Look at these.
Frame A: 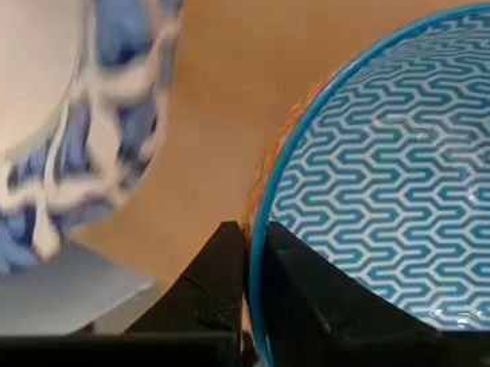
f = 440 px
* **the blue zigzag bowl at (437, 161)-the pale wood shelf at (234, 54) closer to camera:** the blue zigzag bowl
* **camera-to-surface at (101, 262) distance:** 9 in
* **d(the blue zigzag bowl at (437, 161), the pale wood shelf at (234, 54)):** 3 in
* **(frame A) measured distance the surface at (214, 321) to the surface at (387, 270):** 3 in
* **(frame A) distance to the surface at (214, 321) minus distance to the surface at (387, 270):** -3 in
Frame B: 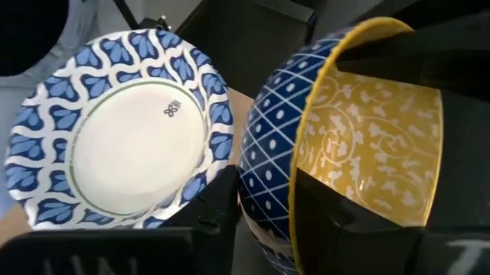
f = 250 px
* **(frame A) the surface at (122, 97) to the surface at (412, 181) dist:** 3 in
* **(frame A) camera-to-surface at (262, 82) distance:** 7 in
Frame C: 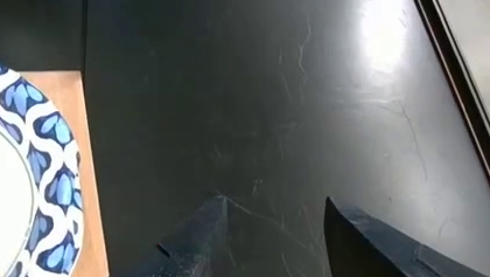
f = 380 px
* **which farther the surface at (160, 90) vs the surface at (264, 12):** the surface at (264, 12)
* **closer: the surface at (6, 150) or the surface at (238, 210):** the surface at (6, 150)
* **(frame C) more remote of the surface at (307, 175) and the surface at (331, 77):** the surface at (331, 77)
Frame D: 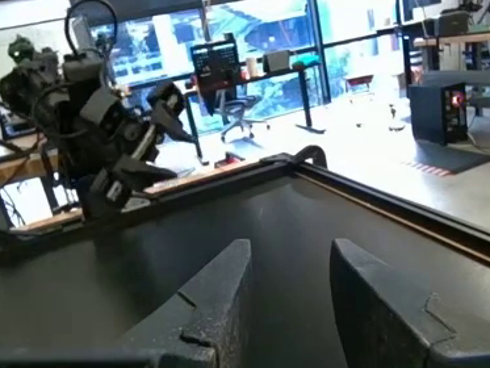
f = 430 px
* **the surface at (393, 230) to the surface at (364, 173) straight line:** 89 in
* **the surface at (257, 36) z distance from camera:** 150 in
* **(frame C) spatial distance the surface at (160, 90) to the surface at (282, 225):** 7 in
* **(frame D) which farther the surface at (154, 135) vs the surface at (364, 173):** the surface at (364, 173)
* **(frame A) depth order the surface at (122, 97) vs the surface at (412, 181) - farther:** the surface at (412, 181)
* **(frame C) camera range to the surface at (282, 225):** 15 in
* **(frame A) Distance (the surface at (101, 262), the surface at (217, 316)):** 7 in
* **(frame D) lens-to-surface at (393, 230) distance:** 18 in
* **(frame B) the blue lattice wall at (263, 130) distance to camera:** 3 in
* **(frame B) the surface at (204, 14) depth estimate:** 15 in
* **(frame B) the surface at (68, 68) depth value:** 9 in
